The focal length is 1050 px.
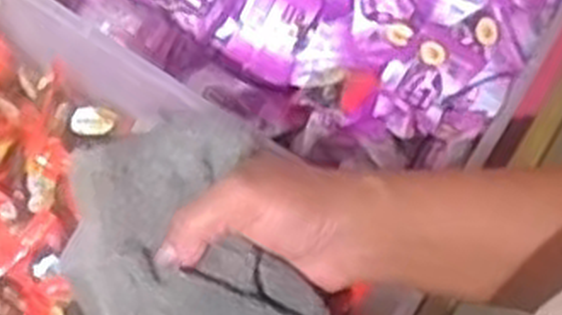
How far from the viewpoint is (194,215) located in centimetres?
48.6

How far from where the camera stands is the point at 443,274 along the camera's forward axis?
495 mm

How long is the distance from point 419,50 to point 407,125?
47mm

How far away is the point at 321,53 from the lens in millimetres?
686

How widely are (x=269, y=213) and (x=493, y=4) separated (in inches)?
9.85

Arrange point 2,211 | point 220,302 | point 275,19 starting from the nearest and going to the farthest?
point 220,302 < point 2,211 < point 275,19

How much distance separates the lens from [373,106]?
0.680m

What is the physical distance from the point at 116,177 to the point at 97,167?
0.012 meters

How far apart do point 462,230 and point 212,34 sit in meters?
0.261

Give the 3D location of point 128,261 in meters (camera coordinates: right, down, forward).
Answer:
(-0.070, 0.048, 0.481)

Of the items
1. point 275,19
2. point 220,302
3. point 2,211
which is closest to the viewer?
point 220,302

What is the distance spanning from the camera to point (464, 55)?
25.49 inches

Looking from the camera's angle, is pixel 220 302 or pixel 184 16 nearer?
pixel 220 302

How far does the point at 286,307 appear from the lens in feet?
1.611

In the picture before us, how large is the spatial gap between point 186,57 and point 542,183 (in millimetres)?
279

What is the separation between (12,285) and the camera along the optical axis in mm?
611

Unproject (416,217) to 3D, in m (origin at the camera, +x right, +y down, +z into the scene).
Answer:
(0.064, 0.028, 0.489)

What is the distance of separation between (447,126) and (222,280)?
0.752 ft

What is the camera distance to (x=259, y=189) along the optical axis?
0.489 metres

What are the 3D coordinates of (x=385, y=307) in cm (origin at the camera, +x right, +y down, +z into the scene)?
(5.8, 8.3, 57.8)

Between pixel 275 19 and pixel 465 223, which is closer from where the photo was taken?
pixel 465 223

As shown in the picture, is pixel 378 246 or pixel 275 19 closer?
pixel 378 246

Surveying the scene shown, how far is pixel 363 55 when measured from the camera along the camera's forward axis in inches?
26.74
